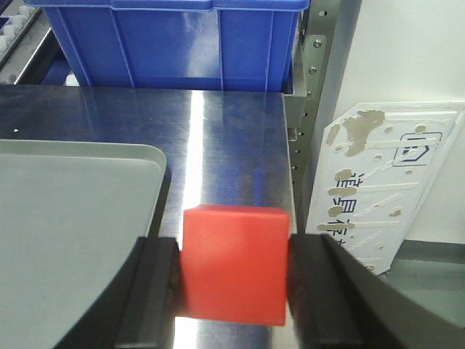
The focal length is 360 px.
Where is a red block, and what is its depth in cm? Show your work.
Pixel: (235, 245)
Edge pixels: (231, 321), (236, 207)
Apparent size = √((236 - 231)² + (321 - 207)²) = 114 px
Physical size ≈ 3.4 cm
Depth = focal length × physical size / apparent size = 360 × 3.4 / 114 = 10.7 cm
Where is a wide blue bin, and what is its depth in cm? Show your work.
Pixel: (229, 45)
Edge pixels: (61, 45), (291, 45)
Apparent size = 291 - 61 = 230 px
Physical size ≈ 31.9 cm
Depth = focal length × physical size / apparent size = 360 × 31.9 / 230 = 49.9 cm
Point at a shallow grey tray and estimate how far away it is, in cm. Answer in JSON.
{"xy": [78, 201], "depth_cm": 37.2}
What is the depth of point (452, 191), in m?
1.000
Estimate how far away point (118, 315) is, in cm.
7.9
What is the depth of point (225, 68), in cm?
53.0
